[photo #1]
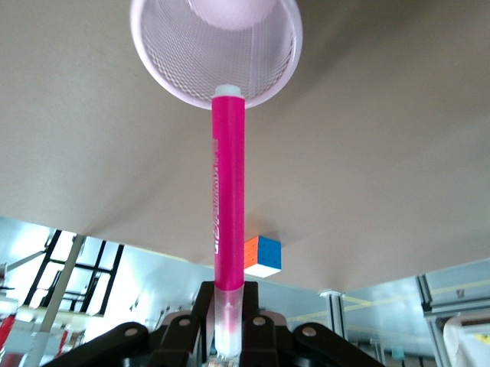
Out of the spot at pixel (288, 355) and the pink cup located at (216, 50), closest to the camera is the spot at pixel (288, 355).
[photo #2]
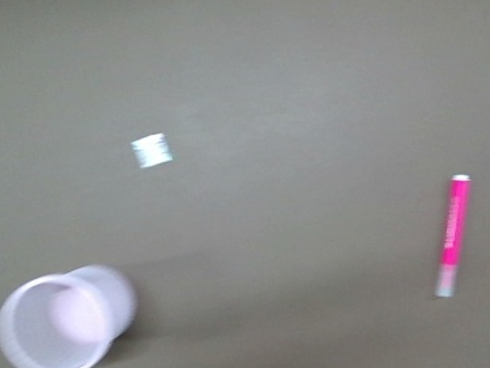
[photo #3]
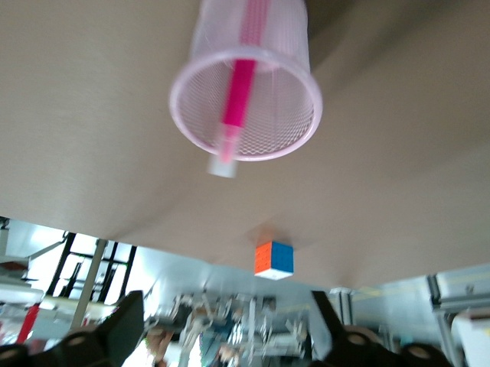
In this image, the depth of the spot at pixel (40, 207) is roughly 51.3 centimeters.
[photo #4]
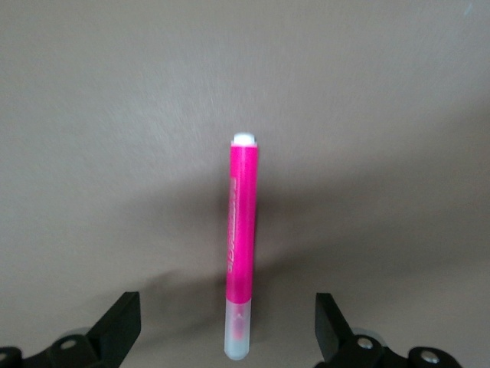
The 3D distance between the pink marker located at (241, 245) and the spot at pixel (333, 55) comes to 12.0 centimeters.
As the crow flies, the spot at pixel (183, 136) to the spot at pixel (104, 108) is 4.6 centimeters.
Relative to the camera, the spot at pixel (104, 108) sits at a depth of 16.6 centimeters.
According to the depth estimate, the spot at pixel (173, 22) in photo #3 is 22.1 centimeters from the camera.
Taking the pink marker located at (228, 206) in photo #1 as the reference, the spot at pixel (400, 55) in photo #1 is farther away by 12.4 centimeters.
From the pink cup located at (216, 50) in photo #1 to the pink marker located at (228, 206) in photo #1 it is 13.0 centimeters.
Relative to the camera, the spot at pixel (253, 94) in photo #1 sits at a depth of 18.6 centimeters.
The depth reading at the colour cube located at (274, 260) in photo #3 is 58.2 centimeters.
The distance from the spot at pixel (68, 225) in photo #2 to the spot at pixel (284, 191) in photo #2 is 22.3 centimeters.
